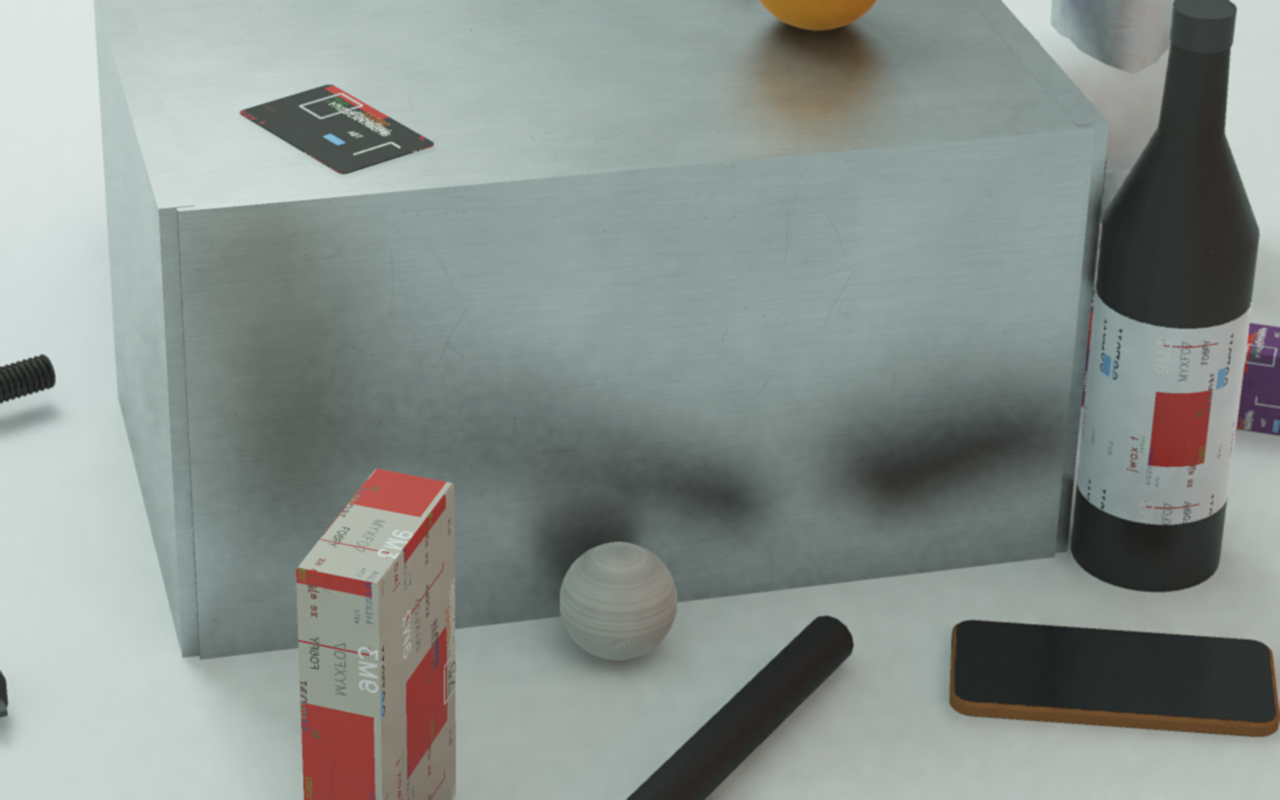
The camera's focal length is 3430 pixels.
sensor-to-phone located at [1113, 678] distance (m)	1.64
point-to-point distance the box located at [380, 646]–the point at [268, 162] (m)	0.27
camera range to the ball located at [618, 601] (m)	1.62
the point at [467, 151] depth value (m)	1.60
